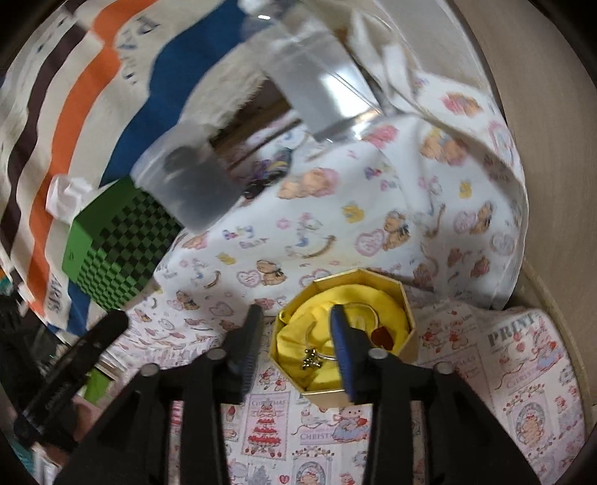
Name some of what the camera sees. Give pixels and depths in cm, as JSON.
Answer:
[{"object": "jewelry box", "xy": [395, 294], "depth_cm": 18.5}]

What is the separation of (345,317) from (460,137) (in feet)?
0.502

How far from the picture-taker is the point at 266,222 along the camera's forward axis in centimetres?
18.4

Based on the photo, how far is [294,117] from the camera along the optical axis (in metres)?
0.231

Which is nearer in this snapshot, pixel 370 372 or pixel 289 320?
pixel 370 372

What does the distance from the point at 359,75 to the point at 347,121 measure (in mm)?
46

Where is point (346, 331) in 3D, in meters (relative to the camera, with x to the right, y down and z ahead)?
(0.022, 0.035, 0.094)

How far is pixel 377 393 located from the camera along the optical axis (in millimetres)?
63

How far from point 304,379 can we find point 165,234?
0.913 ft

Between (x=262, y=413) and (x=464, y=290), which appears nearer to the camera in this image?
(x=262, y=413)

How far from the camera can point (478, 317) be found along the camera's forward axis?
5.48 inches

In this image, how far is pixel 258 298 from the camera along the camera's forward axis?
25.5 centimetres

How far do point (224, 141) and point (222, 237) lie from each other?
6.99 inches

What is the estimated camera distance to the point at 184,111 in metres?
0.203

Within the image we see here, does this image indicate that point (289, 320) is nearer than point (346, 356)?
No

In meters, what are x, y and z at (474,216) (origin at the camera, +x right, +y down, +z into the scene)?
(0.165, -0.033, 0.165)

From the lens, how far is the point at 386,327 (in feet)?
0.555

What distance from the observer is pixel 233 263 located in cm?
22.5
